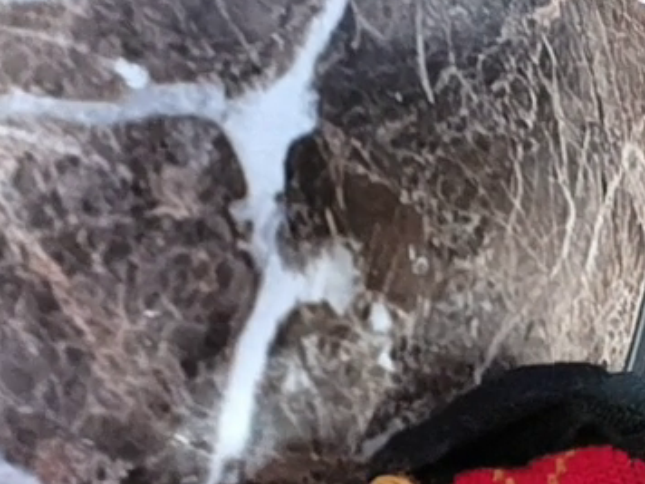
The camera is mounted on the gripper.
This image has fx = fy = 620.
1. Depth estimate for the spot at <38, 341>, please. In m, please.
0.079
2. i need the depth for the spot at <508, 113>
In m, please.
0.125
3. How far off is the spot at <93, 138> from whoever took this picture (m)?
0.084
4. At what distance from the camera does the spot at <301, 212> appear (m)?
0.100
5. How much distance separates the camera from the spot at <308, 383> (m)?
0.100
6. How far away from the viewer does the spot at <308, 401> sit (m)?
0.100
